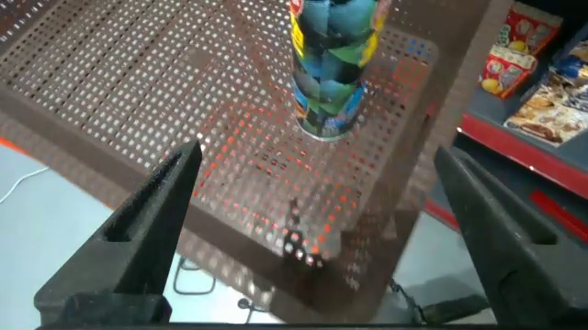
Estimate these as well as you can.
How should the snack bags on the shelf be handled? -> Grip them gently so the packaging and its contents don't get crushed.
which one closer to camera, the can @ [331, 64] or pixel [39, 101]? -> the can @ [331, 64]
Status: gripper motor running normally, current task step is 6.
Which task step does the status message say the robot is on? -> The status message says the robot is on step 6.
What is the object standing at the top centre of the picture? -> A colourful cylindrical can
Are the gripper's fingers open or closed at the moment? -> Wide open
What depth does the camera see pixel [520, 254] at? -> 8.1 cm
